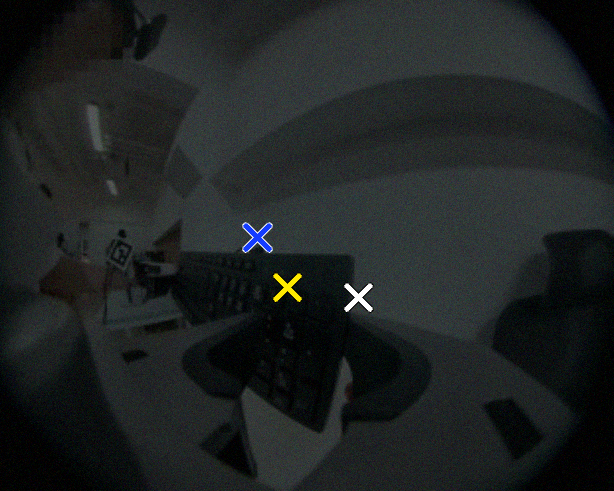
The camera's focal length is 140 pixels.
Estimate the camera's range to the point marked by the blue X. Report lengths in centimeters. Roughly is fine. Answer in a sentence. The point marked by the blue X appears at a camera distance of 61 centimeters.
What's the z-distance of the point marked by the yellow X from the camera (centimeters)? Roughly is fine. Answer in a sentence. The point marked by the yellow X sits 11 centimeters from the camera.
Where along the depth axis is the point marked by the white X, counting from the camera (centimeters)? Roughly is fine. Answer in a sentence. The point marked by the white X has a depth from the camera of 38 centimeters.
